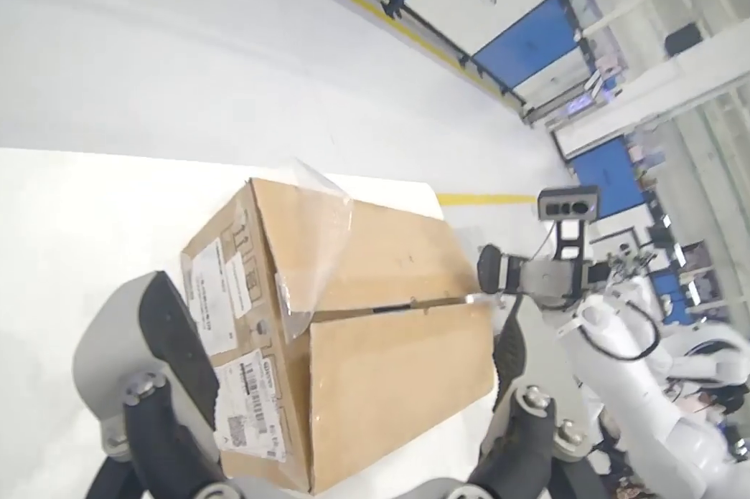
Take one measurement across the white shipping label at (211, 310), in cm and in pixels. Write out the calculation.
Actual size ≈ 10.2 cm
Endpoints: (202, 251), (219, 353)
Size in pixels = √((219 − 202)² + (353 − 251)²) = 103 px
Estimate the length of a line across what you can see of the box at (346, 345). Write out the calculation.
Actual size ≈ 23.1 cm
Endpoints: (313, 189), (372, 462)
Size in pixels = √((372 − 313)² + (462 − 189)²) = 279 px
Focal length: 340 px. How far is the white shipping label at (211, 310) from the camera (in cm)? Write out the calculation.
Distance = focal length × actual size / size in pixels = 340 × 10.2 / 103 = 33.7 cm
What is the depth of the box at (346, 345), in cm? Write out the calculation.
Distance = focal length × actual size / size in pixels = 340 × 23.1 / 279 = 28.2 cm
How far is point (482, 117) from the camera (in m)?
3.867
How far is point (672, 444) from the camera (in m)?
0.497
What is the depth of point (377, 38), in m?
2.526
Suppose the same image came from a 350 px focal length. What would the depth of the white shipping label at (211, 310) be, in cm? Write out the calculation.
Distance = focal length × actual size / size in pixels = 350 × 10.2 / 103 = 34.7 cm
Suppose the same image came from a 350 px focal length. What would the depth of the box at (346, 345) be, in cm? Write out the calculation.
Distance = focal length × actual size / size in pixels = 350 × 23.1 / 279 = 29.0 cm
